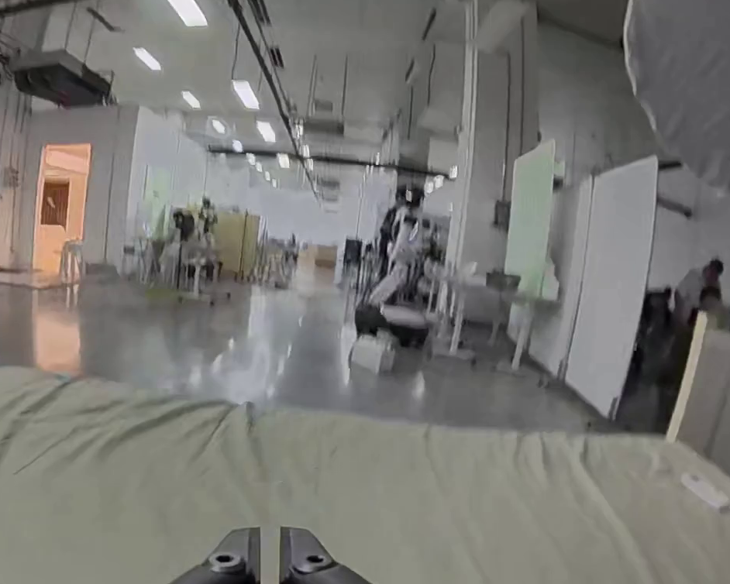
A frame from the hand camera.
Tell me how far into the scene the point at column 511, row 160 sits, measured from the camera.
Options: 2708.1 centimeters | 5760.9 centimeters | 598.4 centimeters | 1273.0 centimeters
598.4 centimeters
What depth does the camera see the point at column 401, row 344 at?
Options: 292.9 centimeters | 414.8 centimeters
414.8 centimeters
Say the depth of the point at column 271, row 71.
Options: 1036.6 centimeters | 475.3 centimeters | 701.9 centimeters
701.9 centimeters
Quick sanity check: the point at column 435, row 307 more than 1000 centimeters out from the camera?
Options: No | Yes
No
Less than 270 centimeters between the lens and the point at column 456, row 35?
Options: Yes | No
No
